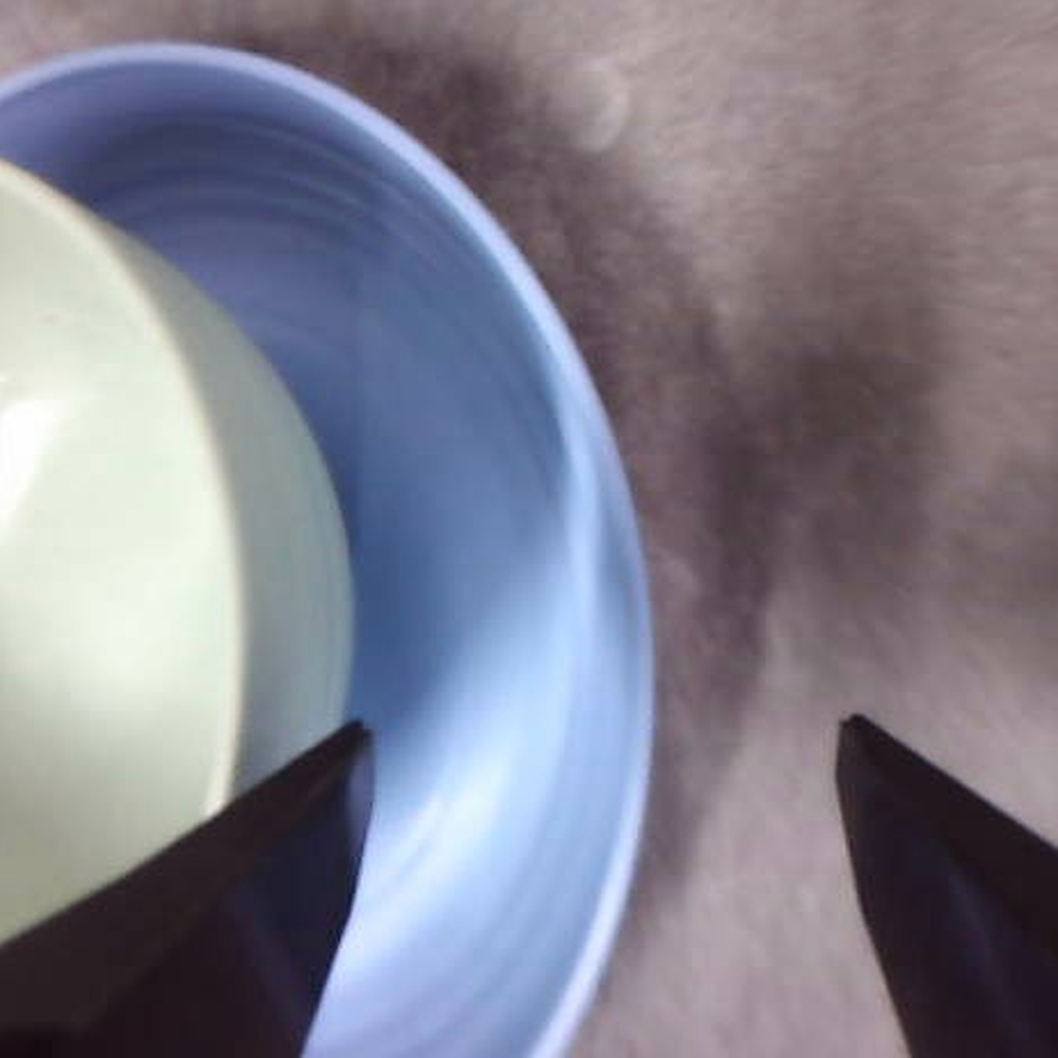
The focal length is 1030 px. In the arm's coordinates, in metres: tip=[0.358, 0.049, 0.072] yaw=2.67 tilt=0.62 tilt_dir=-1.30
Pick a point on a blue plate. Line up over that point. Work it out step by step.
Blue plate: pixel (423, 350)
Going straight down, the gripper lands at: (665, 733)
Error right in the picture: about -0.051 m
Error up in the picture: about 0.060 m
Picture right, in the arm's axes = (cos(yaw), sin(yaw)) = (cos(2.67), sin(2.67)) = (-0.891, 0.454)
Picture up, in the arm's axes = (-sin(yaw), cos(yaw)) = (-0.454, -0.891)
Move = error right * picture right + error up * picture up = -0.051 * (-0.891, 0.454) + 0.060 * (-0.454, -0.891) = (0.018, -0.077) m
New position = tip + move = (0.358, 0.049) + (0.018, -0.077) = (0.376, -0.028) m
Length of the move = sqrt(0.018^2 + (-0.077)^2) = 0.079 m
Lined up to begin with (within 0.02 m)? 0.079 >= 0.02, so no
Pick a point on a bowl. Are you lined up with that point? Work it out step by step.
Bowl: pixel (103, 565)
Going straight down, the gripper lands at: (665, 733)
Error right in the picture: about -0.121 m
Error up in the picture: about 0.022 m
Picture right, in the arm's axes = (cos(yaw), sin(yaw)) = (cos(2.67), sin(2.67)) = (-0.891, 0.454)
Picture up, in the arm's axes = (-sin(yaw), cos(yaw)) = (-0.454, -0.891)
Move = error right * picture right + error up * picture up = -0.121 * (-0.891, 0.454) + 0.022 * (-0.454, -0.891) = (0.098, -0.075) m
New position = tip + move = (0.358, 0.049) + (0.098, -0.075) = (0.456, -0.026) m
Length of the move = sqrt(0.098^2 + (-0.075)^2) = 0.123 m
Lined up (within 0.02 m)? 0.123 >= 0.02, so no
